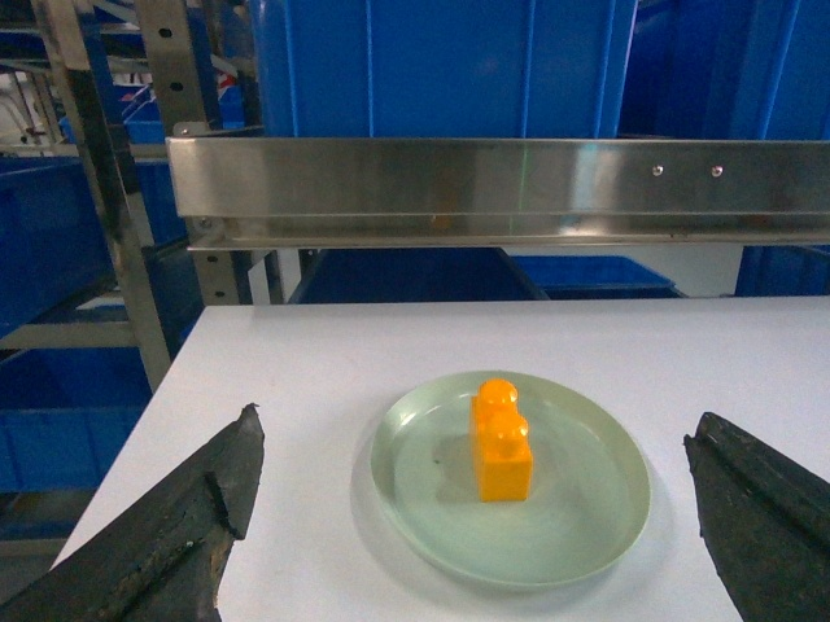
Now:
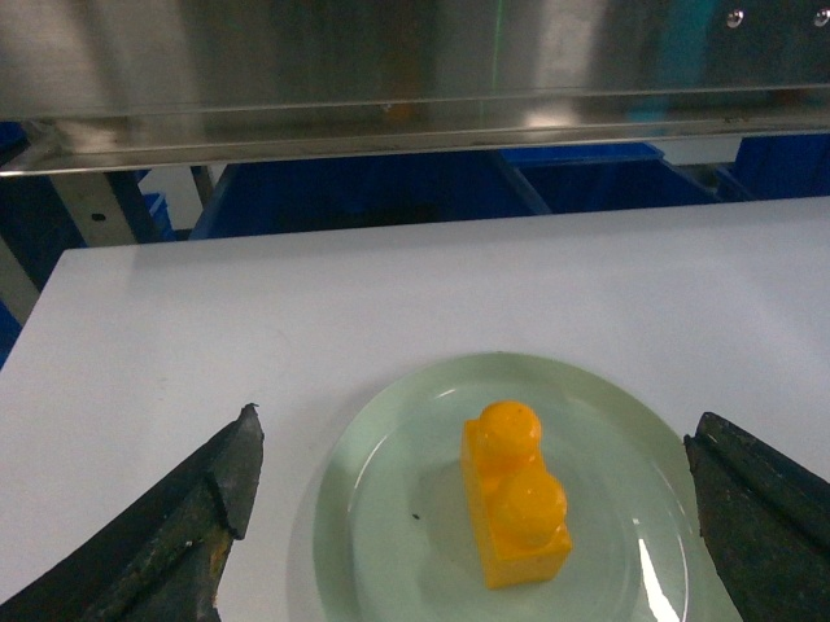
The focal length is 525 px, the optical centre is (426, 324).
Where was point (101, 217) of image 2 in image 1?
[222, 293]
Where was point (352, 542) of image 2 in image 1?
[393, 471]
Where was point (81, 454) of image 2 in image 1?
[218, 418]
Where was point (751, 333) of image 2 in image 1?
[693, 378]
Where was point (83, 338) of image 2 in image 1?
[218, 357]
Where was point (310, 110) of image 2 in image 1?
[384, 217]
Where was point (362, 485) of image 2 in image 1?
[402, 442]
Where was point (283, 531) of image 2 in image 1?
[349, 464]
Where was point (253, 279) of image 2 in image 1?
[333, 329]
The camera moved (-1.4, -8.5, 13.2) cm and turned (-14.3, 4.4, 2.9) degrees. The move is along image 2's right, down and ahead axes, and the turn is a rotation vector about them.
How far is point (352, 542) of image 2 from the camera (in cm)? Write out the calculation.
Same point in image 1: (393, 471)
Lens distortion: small
With the camera's turn undone = (393, 471) rotated by (14.3, -4.4, -2.9) degrees = (358, 339)
Parallax in y = 339 - 542 = -203 px
Pixels from centre = 339 - 324 = 15 px
Depth = (focal length * move down - pixels from centre * move ahead) / parallax = (525 * (-8.5) - 15 * 13.2) / (-203) = (-4462.5 - 198) / (-203) = -4660.5 / (-203) = 23.0 cm
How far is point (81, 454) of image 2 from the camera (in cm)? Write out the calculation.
Same point in image 1: (218, 418)
Lens distortion: small
With the camera's turn undone = (218, 418) rotated by (14.3, -4.4, -2.9) degrees = (175, 298)
Parallax in y = 298 - 454 = -156 px
Pixels from centre = 298 - 324 = -26 px
Depth = (focal length * move down - pixels from centre * move ahead) / parallax = (525 * (-8.5) - (-26) * 13.2) / (-156) = (-4462.5 - (-343.2)) / (-156) = -4119.3 / (-156) = 26.4 cm
